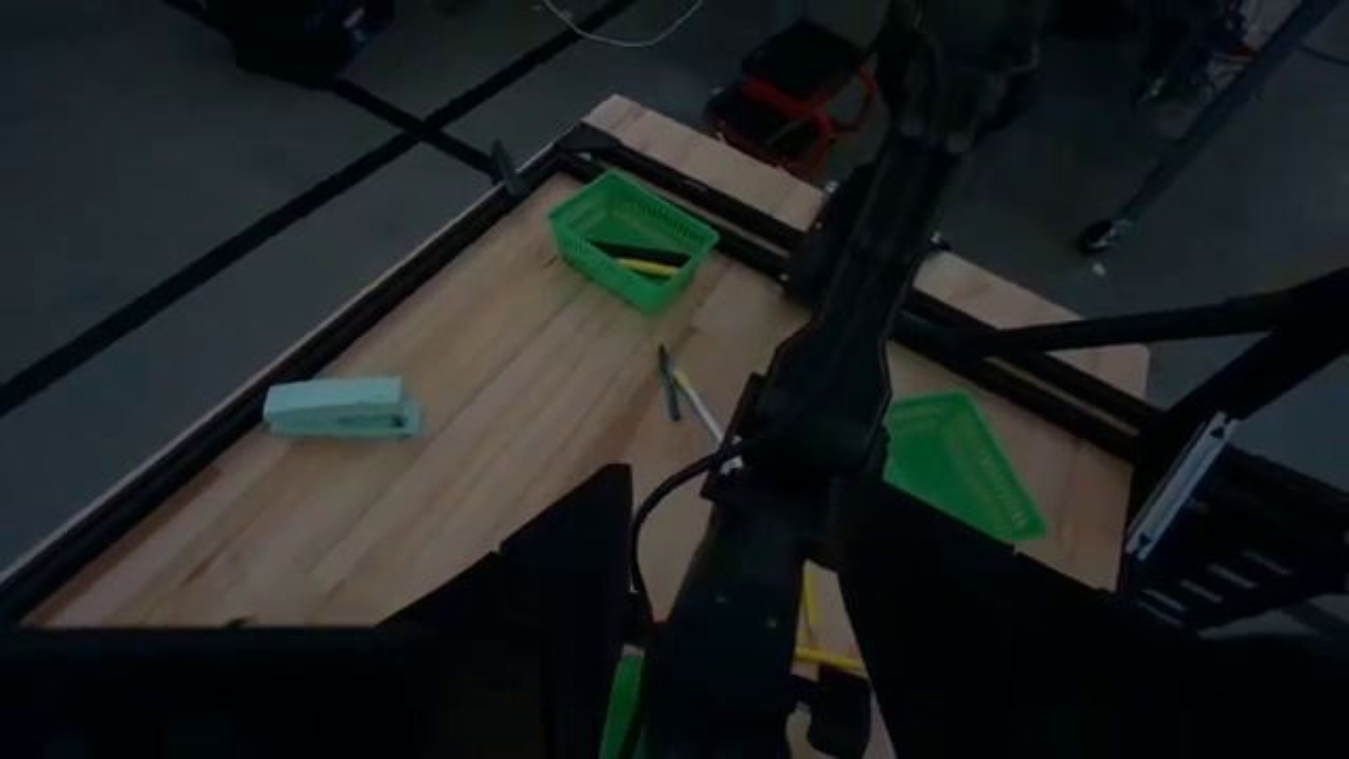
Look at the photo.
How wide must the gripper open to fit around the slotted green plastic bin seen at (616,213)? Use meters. About 0.160m
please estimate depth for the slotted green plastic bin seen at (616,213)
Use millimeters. About 782mm
